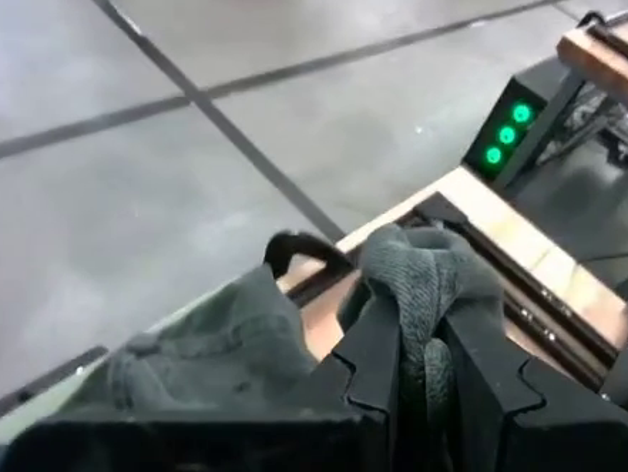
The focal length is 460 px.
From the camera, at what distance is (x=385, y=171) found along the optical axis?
2053 millimetres

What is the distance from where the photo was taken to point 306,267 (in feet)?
1.794

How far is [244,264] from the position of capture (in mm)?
1581

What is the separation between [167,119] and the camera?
1.969 m

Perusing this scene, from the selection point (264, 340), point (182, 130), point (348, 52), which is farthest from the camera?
point (348, 52)

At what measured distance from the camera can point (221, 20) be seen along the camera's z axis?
8.468 ft

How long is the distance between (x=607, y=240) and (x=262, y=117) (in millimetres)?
1633

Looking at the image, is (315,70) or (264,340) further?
(315,70)

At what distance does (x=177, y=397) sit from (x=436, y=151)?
213.2 centimetres

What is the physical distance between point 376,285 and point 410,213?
542 millimetres

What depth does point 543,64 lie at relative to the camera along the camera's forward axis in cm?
197.4

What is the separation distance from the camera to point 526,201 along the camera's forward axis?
1.945 metres

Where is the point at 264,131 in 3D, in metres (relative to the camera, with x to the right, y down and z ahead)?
(-0.209, -0.451, 2.051)

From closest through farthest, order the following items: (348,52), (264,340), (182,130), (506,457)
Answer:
(506,457)
(264,340)
(182,130)
(348,52)

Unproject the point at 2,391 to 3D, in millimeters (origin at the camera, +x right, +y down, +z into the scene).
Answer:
(-746, 376, 1196)

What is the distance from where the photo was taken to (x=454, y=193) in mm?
692

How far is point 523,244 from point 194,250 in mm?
1156

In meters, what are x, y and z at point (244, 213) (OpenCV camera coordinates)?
(-0.248, -0.083, 1.727)

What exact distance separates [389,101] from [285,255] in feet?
6.784

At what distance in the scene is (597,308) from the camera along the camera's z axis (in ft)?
1.981

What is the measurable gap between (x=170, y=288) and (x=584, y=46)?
1.422 metres

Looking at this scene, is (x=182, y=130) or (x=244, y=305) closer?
(x=244, y=305)
